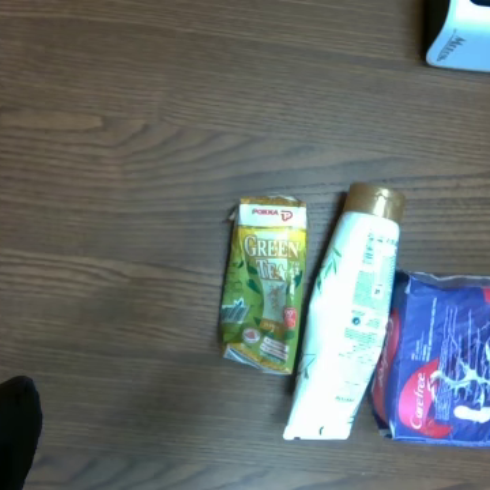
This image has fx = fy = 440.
Quick check: width of the white tube? No need to be exact.
roughly 0.06 m
Which of these two is the bigger thing: the green packet, the white tube?
It's the white tube.
What's the camera depth reading for the green packet? No need to be exact.
Maybe 0.34 m.
